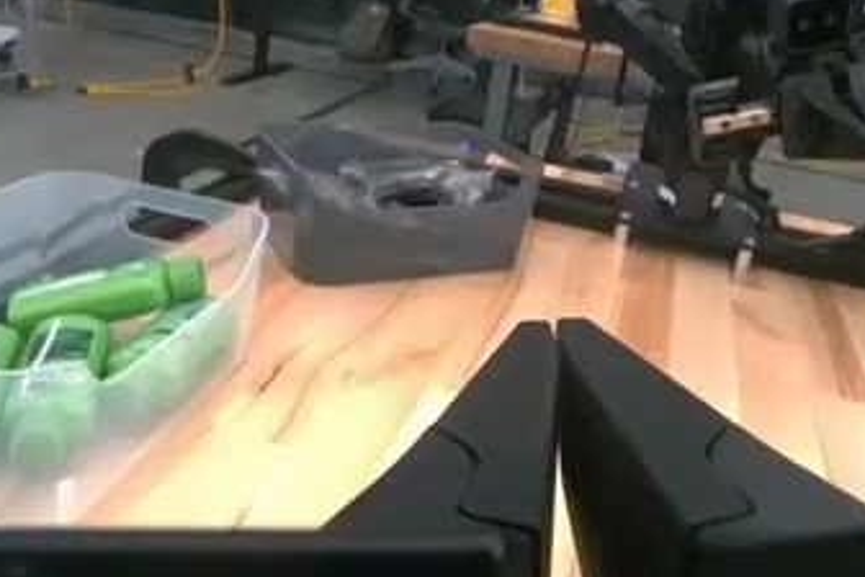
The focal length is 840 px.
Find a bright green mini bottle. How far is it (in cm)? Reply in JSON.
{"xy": [70, 343], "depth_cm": 40.5}
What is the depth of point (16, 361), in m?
0.405
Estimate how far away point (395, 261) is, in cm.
59.5
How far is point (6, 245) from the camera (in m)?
0.444
